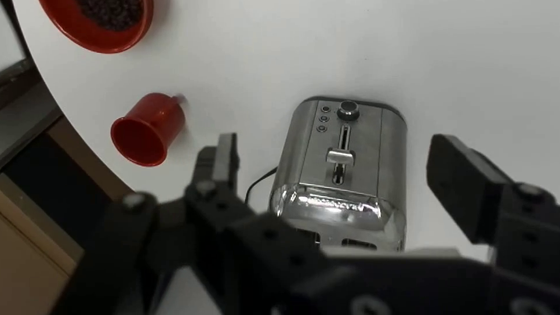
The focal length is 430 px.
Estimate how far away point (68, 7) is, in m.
0.595
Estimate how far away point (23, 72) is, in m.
1.045
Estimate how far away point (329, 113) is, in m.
0.548
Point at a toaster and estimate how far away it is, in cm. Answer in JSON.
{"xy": [363, 175], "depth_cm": 46.4}
